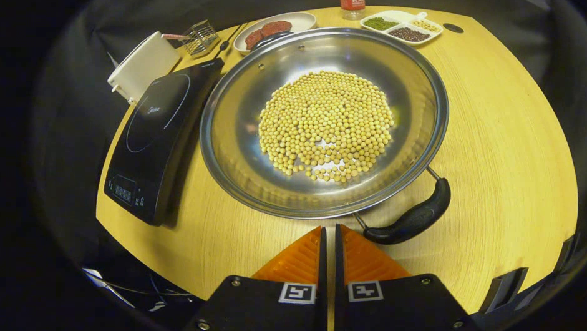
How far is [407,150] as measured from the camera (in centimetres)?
16.7

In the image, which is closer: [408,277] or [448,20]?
[408,277]

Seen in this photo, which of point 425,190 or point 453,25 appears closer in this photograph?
point 425,190

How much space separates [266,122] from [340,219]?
0.522ft

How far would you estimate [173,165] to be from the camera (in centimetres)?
25.4

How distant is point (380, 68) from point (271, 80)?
15.2 cm

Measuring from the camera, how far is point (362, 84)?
22.8 centimetres

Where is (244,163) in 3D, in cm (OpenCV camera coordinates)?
(-5.4, -0.2, 21.6)

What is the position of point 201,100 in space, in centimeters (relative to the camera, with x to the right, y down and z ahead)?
(-15.8, -11.7, 29.3)

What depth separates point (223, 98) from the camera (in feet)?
0.760

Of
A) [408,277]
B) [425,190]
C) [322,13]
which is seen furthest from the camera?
[322,13]

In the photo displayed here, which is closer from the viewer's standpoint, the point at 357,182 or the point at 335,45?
the point at 357,182

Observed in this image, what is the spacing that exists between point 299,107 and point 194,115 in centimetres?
17.6

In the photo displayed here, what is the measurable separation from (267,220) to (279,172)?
0.063m

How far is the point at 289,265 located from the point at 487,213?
0.209m

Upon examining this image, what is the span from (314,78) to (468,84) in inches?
9.59

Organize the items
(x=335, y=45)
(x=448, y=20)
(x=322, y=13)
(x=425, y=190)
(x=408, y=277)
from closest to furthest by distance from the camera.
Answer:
(x=408, y=277) → (x=425, y=190) → (x=335, y=45) → (x=448, y=20) → (x=322, y=13)

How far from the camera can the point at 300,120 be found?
235 mm

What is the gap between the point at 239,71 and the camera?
237mm

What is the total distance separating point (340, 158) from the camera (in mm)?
205

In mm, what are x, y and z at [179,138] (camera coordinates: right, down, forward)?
(-173, -40, 263)

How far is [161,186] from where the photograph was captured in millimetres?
233

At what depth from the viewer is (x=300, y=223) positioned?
8.03 inches
